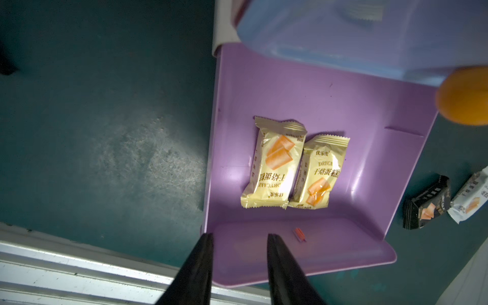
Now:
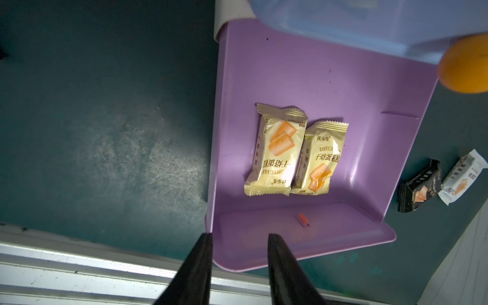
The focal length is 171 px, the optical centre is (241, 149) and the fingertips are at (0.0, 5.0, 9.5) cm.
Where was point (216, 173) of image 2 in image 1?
[212, 184]
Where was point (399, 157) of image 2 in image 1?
[403, 173]
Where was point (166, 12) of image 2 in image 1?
[167, 28]
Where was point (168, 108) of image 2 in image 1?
[167, 119]
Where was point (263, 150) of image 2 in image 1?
[260, 163]
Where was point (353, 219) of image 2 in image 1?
[352, 235]
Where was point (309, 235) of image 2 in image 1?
[306, 252]
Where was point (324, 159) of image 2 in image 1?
[324, 174]
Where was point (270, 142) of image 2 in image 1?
[267, 156]
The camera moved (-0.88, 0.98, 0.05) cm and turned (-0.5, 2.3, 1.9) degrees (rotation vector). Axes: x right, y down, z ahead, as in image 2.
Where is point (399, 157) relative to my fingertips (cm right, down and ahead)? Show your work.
Same point in image 1: (403, 173)
Lens distortion: small, but non-square pixels can throw off triangulation
Depth by eye ≈ 18.6 cm
Right of the camera = (x − centre x) × depth / focal length = (399 − 241) × 18.6 / 171 = 17.2 cm
Down from the camera = (y − centre y) × depth / focal length = (157 − 149) × 18.6 / 171 = 0.9 cm
Offset = (right, down, depth) − fingertips = (17.2, 0.9, 18.6) − (0.0, 5.0, 9.5) = (17.2, -4.1, 9.1) cm
Would closing now pinch that exact spot? no
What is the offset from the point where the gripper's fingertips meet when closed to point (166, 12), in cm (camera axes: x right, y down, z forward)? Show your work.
Same point in image 1: (167, 28)
Lens distortion: small
With the camera's turn undone = (167, 28) rotated by (0.5, -2.3, -1.9) degrees = (154, 26)
Disparity in y = 26 − 12 = 14 px
Pixels from centre = 26 − 149 = -123 px
Depth = (focal length × move down − pixels from centre × move ahead) / disparity = (171 × 0.98 − (-123) × 0.05) / 14 = (167.58 − (-6.15)) / 14 = 173.73 / 14 = 12.4 cm
Right of the camera ≈ -5.4 cm
Down from the camera ≈ -9.3 cm
Offset = (right, down, depth) − fingertips = (-5.4, -9.3, 12.4) − (0.0, 5.0, 9.5) = (-5.4, -14.3, 2.9) cm
Would closing now pinch that exact spot? no
